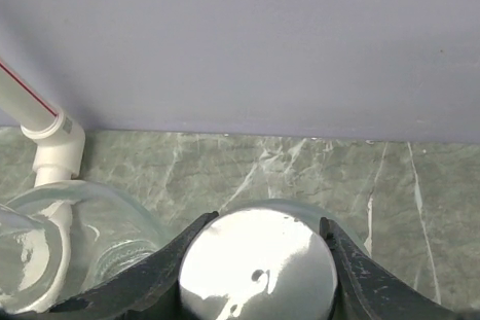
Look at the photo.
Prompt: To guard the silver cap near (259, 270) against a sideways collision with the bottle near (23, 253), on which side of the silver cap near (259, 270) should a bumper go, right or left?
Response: left

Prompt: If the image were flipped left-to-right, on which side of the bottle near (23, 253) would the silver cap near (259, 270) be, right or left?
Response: left

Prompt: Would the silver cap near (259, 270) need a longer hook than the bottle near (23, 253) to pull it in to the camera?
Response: no

